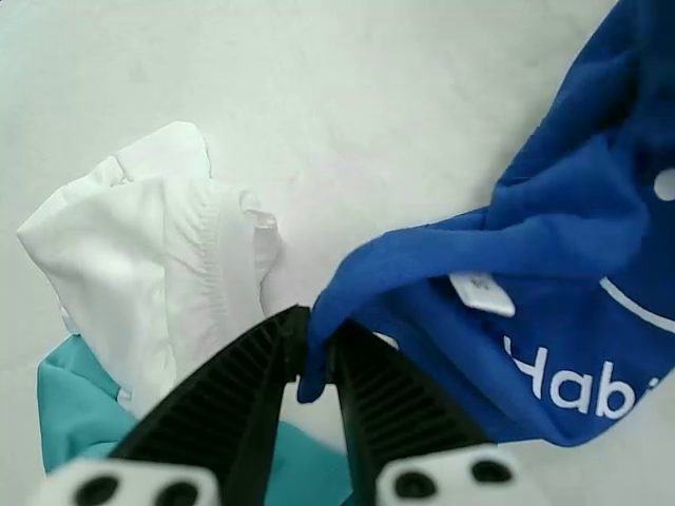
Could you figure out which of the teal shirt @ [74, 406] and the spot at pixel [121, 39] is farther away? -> The spot at pixel [121, 39]
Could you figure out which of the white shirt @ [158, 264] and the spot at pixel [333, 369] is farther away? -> The white shirt @ [158, 264]
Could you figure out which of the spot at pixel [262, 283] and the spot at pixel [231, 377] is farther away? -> The spot at pixel [262, 283]
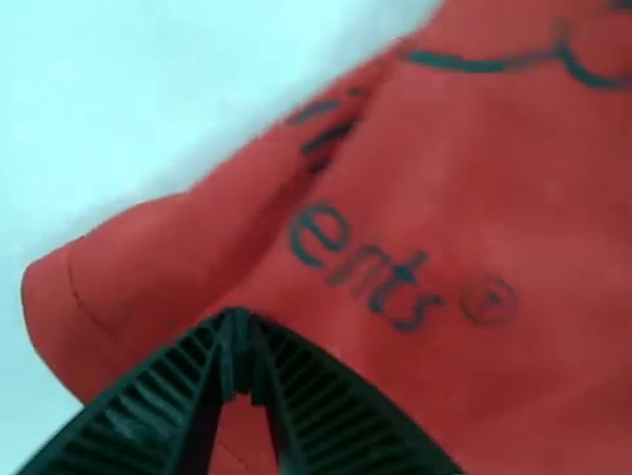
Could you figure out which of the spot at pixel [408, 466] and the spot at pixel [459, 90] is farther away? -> The spot at pixel [459, 90]
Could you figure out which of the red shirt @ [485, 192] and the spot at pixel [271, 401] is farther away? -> The red shirt @ [485, 192]
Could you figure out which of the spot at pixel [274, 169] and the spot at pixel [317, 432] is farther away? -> The spot at pixel [274, 169]
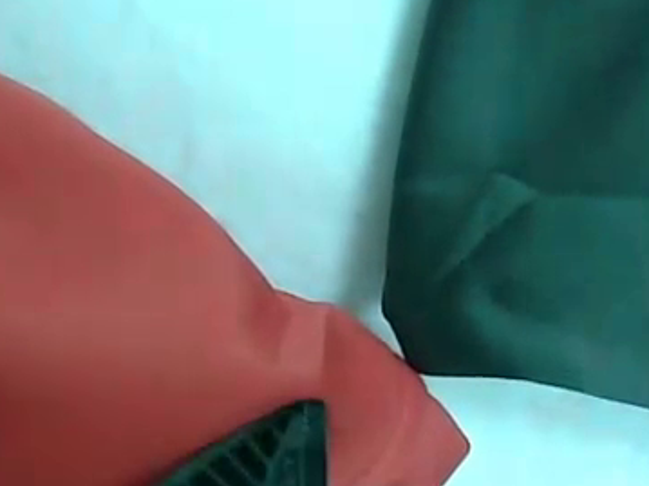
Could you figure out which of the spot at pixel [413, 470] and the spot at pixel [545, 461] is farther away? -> The spot at pixel [545, 461]
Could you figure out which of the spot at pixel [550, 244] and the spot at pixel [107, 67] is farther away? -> The spot at pixel [107, 67]
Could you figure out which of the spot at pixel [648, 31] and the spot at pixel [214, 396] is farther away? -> The spot at pixel [648, 31]
